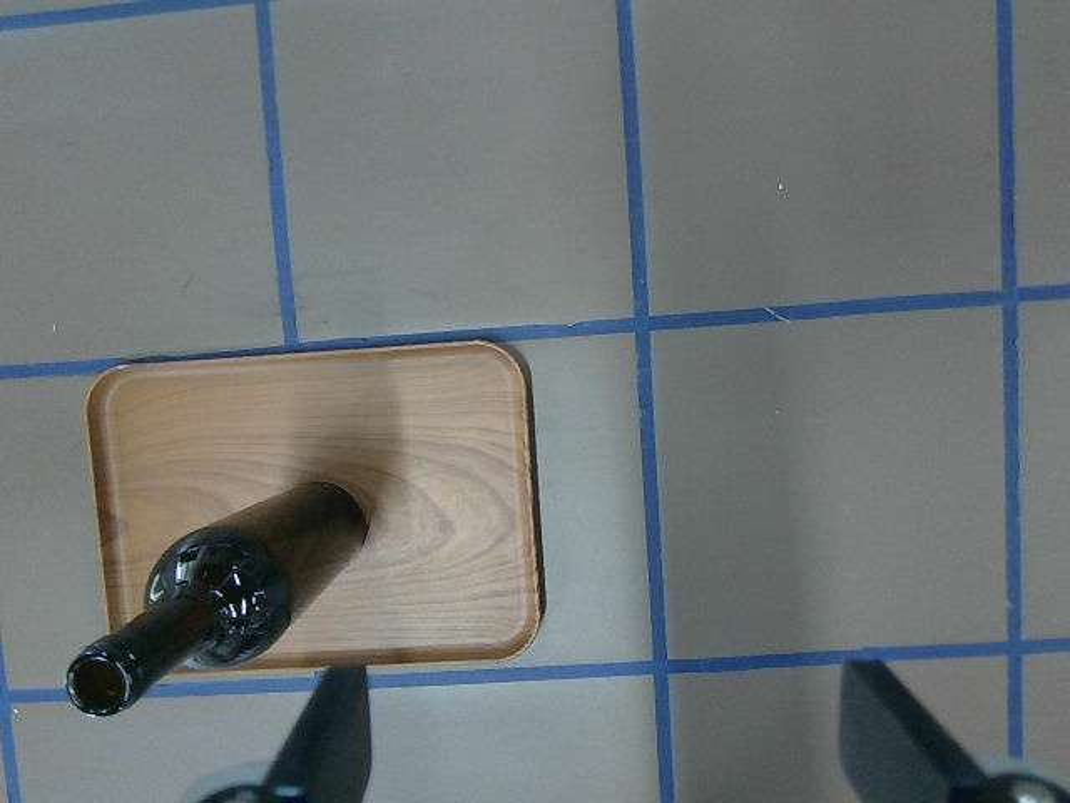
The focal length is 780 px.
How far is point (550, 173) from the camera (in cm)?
52.0
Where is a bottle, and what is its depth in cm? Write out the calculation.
Pixel: (228, 586)
Edge pixels: (185, 537), (241, 661)
Apparent span = √((241 − 185)² + (661 − 537)²) = 136 px
Actual span ≈ 6.7 cm
Depth = focal length × actual span / apparent span = 780 × 6.7 / 136 = 38.4 cm
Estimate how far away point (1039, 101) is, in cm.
50.0
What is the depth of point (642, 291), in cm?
52.4
